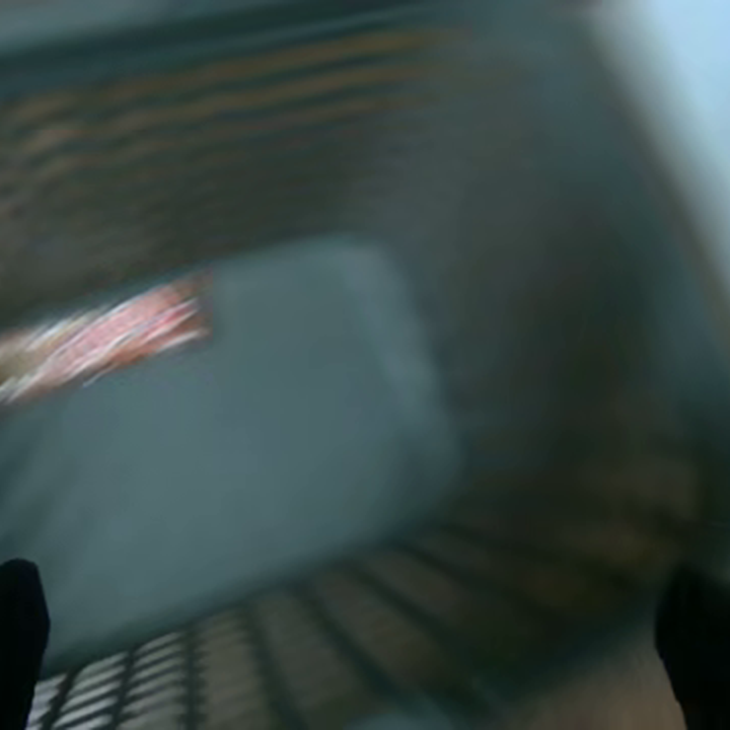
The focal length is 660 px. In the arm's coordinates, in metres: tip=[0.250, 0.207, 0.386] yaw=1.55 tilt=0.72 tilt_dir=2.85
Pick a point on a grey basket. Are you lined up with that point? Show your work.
Grey basket: pixel (368, 155)
Where the gripper would land if it went straight down: (217, 534)
Gap right in the picture ≈ 0.071 m
Gap up in the picture ≈ 0.226 m
Picture right, in the arm's axes = (cos(yaw), sin(yaw)) = (cos(1.55), sin(1.55)) = (0.021, 1.000)
Picture up, in the arm's axes = (-sin(yaw), cos(yaw)) = (-1.000, 0.021)
Move = gap right × picture right + gap up × picture up = 0.071 × (0.021, 1.000) + 0.226 × (-1.000, 0.021) = (-0.225, 0.076) m
New position = tip + move = (0.250, 0.207) + (-0.225, 0.076) = (0.025, 0.283) m
Distance to move = √((-0.225)² + 0.076²) = 0.237 m
Lined up (within 0.02 m)? 0.237 ≥ 0.02, so no
